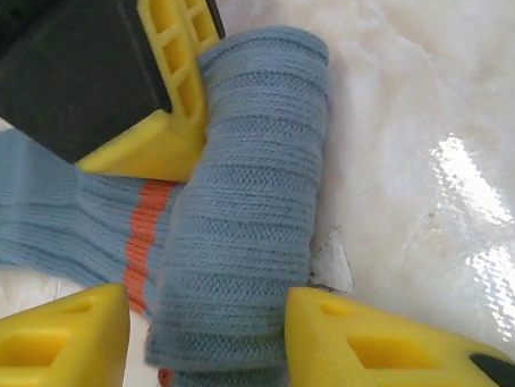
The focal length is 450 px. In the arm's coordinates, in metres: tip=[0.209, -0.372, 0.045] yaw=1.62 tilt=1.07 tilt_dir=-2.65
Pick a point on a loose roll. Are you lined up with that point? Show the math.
Loose roll: pixel (244, 233)
Spot straight below the gripper: (215, 309)
Offset right in the image ≈ 0.007 m
Offset up in the image ≈ 0.017 m
Image right, in the arm's axes = (cos(yaw), sin(yaw)) = (cos(1.62), sin(1.62)) = (-0.049, 0.999)
Image up, in the arm's axes = (-sin(yaw), cos(yaw)) = (-0.999, -0.049)
Move = offset right * image right + offset up * image up = 0.007 * (-0.049, 0.999) + 0.017 * (-0.999, -0.049) = (-0.017, 0.006) m
Goal = tip + move = (0.209, -0.372) + (-0.017, 0.006) = (0.192, -0.366) m
Length of the move = sqrt((-0.017)^2 + 0.006^2) = 0.018 m
Lined up (within 0.02 m)? 0.018 < 0.02, so yes
